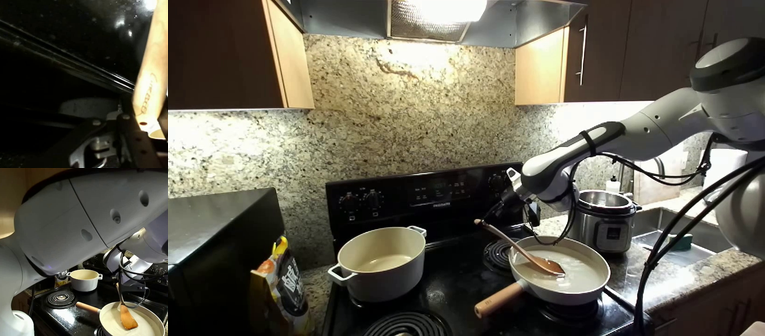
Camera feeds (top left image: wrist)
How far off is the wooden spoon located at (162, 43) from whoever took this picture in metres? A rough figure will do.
Roughly 0.13 m
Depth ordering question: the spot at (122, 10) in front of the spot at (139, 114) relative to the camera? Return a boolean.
False
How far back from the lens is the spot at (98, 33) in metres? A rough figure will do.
Roughly 0.30 m
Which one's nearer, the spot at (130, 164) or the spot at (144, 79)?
The spot at (130, 164)
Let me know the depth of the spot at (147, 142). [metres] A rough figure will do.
Roughly 0.09 m
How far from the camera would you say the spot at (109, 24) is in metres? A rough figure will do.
Roughly 0.28 m
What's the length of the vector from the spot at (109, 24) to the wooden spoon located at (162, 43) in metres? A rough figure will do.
Roughly 0.16 m
